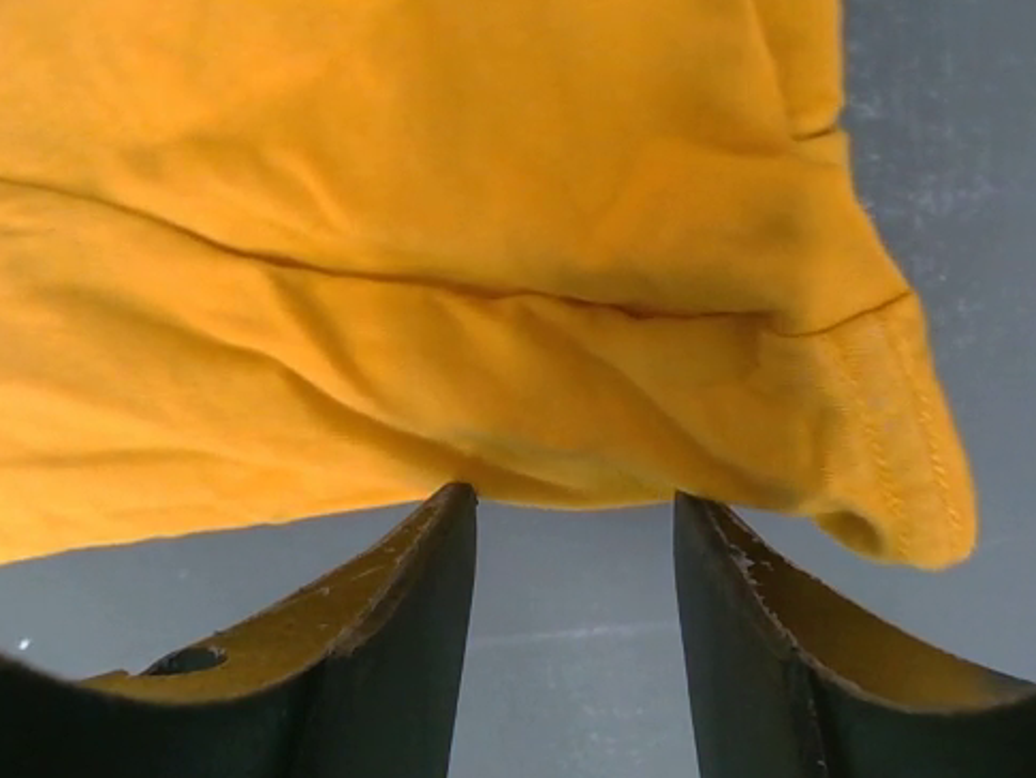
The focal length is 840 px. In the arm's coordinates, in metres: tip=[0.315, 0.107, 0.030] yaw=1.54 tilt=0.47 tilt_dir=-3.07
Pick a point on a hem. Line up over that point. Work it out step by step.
Hem: at (552, 445)
Going straight down, the gripper lands at: (572, 501)
Error right in the image ≈ -0.002 m
Error up in the image ≈ 0.016 m
Image right, in the arm's axes = (cos(yaw), sin(yaw)) = (cos(1.54), sin(1.54)) = (0.031, 1.000)
Image up, in the arm's axes = (-sin(yaw), cos(yaw)) = (-1.000, 0.031)
Move = error right * image right + error up * image up = -0.002 * (0.031, 1.000) + 0.016 * (-1.000, 0.031) = (-0.016, -0.002) m
New position = tip + move = (0.315, 0.107) + (-0.016, -0.002) = (0.299, 0.105) m
Length of the move = sqrt((-0.016)^2 + (-0.002)^2) = 0.016 m
Already lined up (within 0.02 m)? 0.016 < 0.02, so yes
